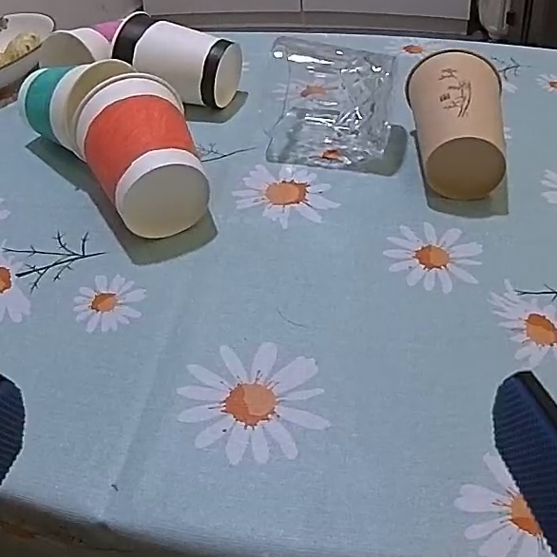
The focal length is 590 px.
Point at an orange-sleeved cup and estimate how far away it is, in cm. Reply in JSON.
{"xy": [137, 149], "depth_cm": 32.1}
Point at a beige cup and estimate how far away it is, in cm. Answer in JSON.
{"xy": [453, 88], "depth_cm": 34.7}
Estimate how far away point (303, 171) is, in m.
0.390
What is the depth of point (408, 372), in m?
0.258
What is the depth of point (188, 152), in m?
0.332
